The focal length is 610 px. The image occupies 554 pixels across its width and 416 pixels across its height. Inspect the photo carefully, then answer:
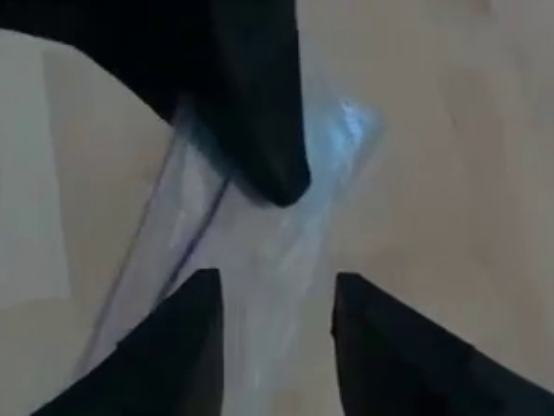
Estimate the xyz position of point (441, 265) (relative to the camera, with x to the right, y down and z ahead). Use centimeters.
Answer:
(8.2, 2.9, 32.0)

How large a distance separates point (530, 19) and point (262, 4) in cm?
28.5

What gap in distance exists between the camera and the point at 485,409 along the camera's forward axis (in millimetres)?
60

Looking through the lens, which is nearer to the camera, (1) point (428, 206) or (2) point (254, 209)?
(2) point (254, 209)

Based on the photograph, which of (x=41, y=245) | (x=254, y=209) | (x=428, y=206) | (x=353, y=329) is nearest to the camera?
(x=353, y=329)

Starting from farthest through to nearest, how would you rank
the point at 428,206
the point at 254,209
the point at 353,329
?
the point at 428,206 > the point at 254,209 > the point at 353,329

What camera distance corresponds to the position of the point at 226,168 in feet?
0.459

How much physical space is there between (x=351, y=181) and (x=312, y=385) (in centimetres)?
10.5

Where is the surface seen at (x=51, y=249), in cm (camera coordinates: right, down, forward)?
(-11.6, 2.1, 30.1)

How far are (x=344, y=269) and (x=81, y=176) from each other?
0.475 ft

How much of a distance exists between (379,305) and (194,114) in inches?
2.56

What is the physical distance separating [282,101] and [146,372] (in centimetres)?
8.2

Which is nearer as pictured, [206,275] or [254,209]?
[206,275]

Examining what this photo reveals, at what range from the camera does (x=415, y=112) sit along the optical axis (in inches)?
13.29

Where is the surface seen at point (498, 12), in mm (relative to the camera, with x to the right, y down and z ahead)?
(126, -112, 357)

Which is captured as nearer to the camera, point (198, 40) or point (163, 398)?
point (163, 398)

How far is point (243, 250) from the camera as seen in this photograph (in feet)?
0.472

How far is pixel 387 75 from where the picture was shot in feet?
1.118

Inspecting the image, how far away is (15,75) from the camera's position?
319mm

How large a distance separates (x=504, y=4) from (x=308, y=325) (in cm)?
21.6

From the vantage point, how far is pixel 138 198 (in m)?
0.312

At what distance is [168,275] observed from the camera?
137 mm

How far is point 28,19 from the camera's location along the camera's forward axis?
0.392 ft
